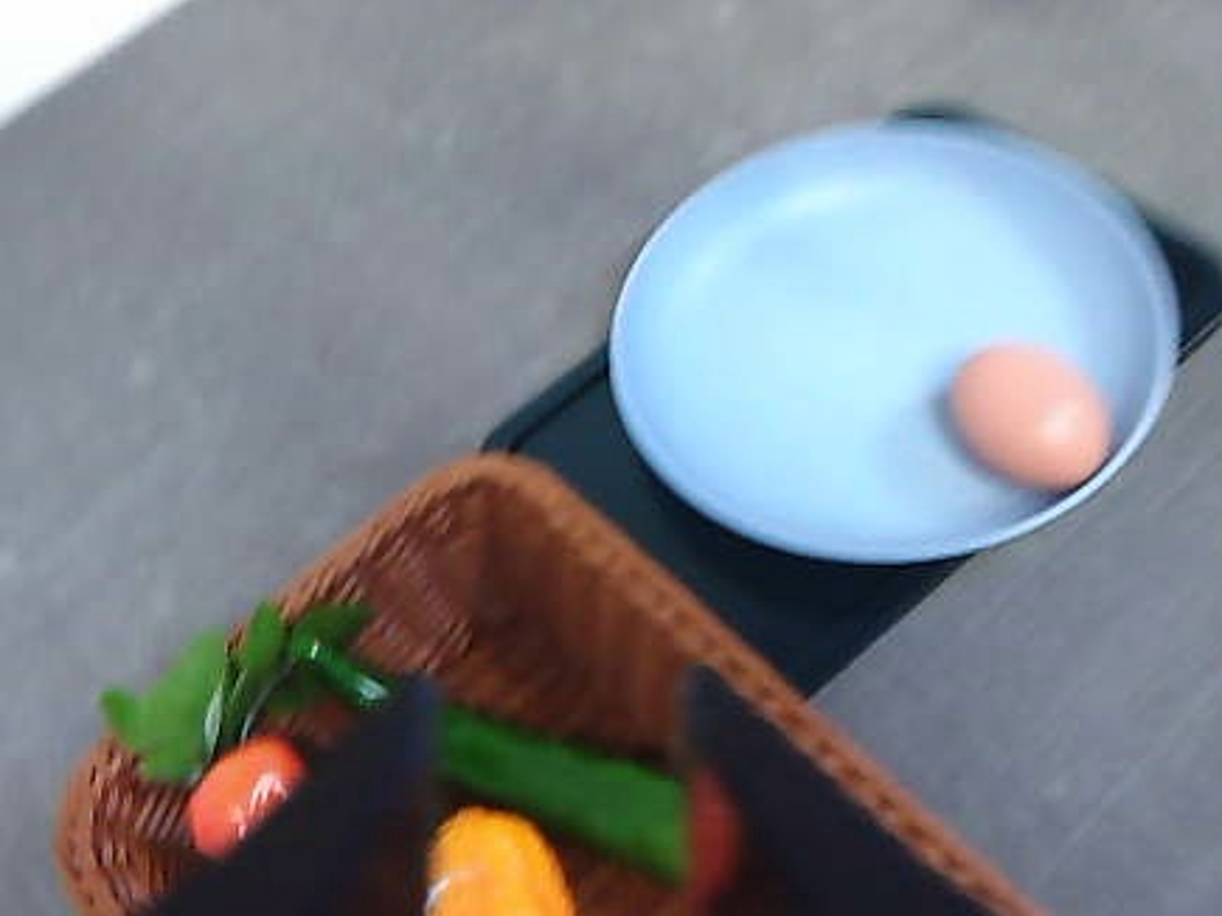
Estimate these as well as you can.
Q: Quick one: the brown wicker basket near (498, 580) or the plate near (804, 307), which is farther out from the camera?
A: The plate
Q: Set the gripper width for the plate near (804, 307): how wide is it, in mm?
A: ~207 millimeters
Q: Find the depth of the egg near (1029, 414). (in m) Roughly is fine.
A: ~0.45 meters
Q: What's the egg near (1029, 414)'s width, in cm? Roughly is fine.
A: ~6 centimeters
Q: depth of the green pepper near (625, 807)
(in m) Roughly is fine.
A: ~0.39 meters
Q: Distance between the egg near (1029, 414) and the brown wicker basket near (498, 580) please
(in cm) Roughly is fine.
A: ~20 centimeters
